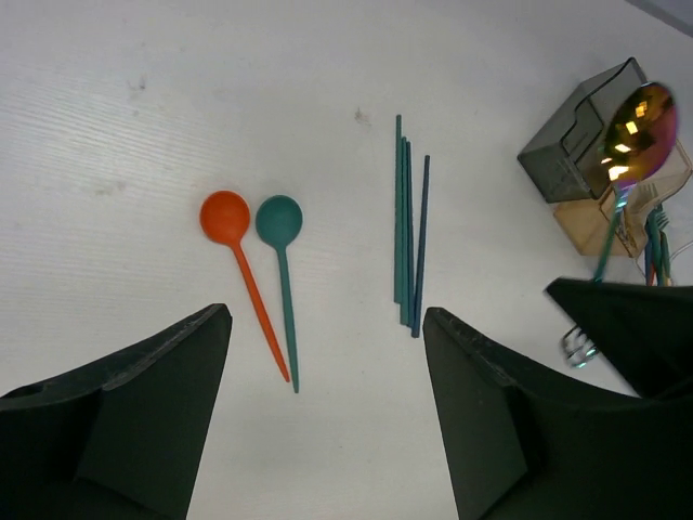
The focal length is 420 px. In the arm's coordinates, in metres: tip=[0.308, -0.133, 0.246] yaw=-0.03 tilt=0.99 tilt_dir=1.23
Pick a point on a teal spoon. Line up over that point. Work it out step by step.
Teal spoon: at (279, 217)
Where the gripper would land: (225, 296)
Offset right in the picture ~ 0.042 m
Offset up in the picture ~ 0.067 m
Picture right, in the arm's axes = (cos(yaw), sin(yaw)) = (cos(-0.03), sin(-0.03)) = (1.000, -0.030)
Picture up, in the arm's axes = (-sin(yaw), cos(yaw)) = (0.030, 1.000)
Move = offset right * picture right + offset up * picture up = 0.042 * (1.000, -0.030) + 0.067 * (0.030, 1.000) = (0.044, 0.066) m
Goal = tip + move = (0.308, -0.133) + (0.044, 0.066) = (0.352, -0.067) m
Length of the move = sqrt(0.044**2 + 0.066**2) = 0.079 m
Lined up before moving (within 0.02 m)? 0.079 >= 0.02, so no
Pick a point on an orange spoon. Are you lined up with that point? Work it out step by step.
Orange spoon: at (224, 213)
Where the gripper would land: (225, 296)
Offset right in the picture ~ -0.004 m
Offset up in the picture ~ 0.067 m
Picture right, in the arm's axes = (cos(yaw), sin(yaw)) = (cos(-0.03), sin(-0.03)) = (1.000, -0.030)
Picture up, in the arm's axes = (-sin(yaw), cos(yaw)) = (0.030, 1.000)
Move = offset right * picture right + offset up * picture up = -0.004 * (1.000, -0.030) + 0.067 * (0.030, 1.000) = (-0.002, 0.067) m
Goal = tip + move = (0.308, -0.133) + (-0.002, 0.067) = (0.306, -0.066) m
Length of the move = sqrt((-0.002)**2 + 0.067**2) = 0.067 m
Lined up (within 0.02 m)? 0.067 >= 0.02, so no
